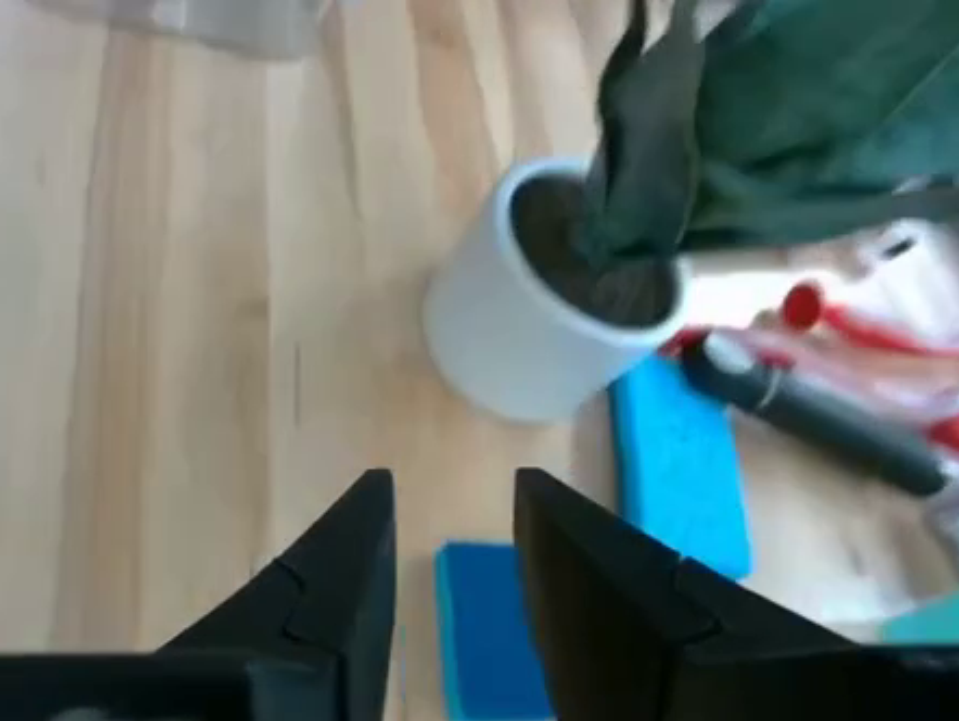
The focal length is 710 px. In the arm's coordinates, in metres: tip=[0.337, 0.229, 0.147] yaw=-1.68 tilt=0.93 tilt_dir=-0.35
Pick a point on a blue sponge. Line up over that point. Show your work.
Blue sponge: at (495, 682)
Spot straight below the gripper: (292, 669)
Gap right in the picture: about 0.074 m
Gap up in the picture: about -0.002 m
Picture right, in the arm's axes = (cos(yaw), sin(yaw)) = (cos(-1.68), sin(-1.68)) = (-0.109, -0.994)
Picture up, in the arm's axes = (-sin(yaw), cos(yaw)) = (0.994, -0.109)
Move = gap right * picture right + gap up * picture up = 0.074 * (-0.109, -0.994) + (-0.002) * (0.994, -0.109) = (-0.010, -0.073) m
Target = tip + move = (0.337, 0.229) + (-0.010, -0.073) = (0.327, 0.156) m
Length of the move = sqrt((-0.010)^2 + (-0.073)^2) = 0.074 m
Lined up to begin with (within 0.02 m)? 0.074 >= 0.02, so no
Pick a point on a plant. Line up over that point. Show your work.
Plant: at (836, 98)
Spot straight below the gripper: (292, 669)
Gap right in the picture: about 0.111 m
Gap up in the picture: about 0.127 m
Picture right, in the arm's axes = (cos(yaw), sin(yaw)) = (cos(-1.68), sin(-1.68)) = (-0.109, -0.994)
Picture up, in the arm's axes = (-sin(yaw), cos(yaw)) = (0.994, -0.109)
Move = gap right * picture right + gap up * picture up = 0.111 * (-0.109, -0.994) + 0.127 * (0.994, -0.109) = (0.114, -0.124) m
Target = tip + move = (0.337, 0.229) + (0.114, -0.124) = (0.451, 0.105) m
Length of the move = sqrt(0.114^2 + (-0.124)^2) = 0.168 m
Lined up to begin with (within 0.02 m)? 0.168 >= 0.02, so no
